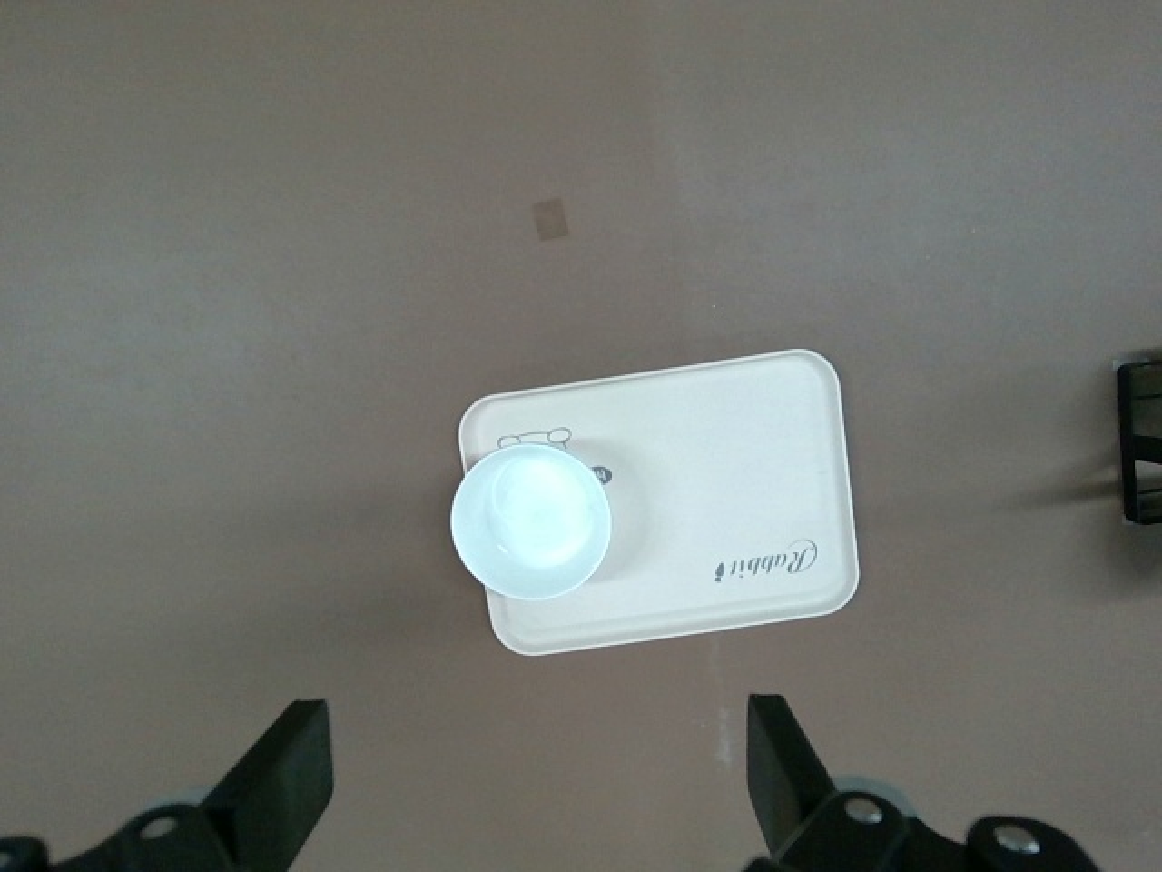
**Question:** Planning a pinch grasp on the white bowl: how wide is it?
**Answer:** Approximately 4.7 inches

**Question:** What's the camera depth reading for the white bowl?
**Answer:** Approximately 22.2 inches

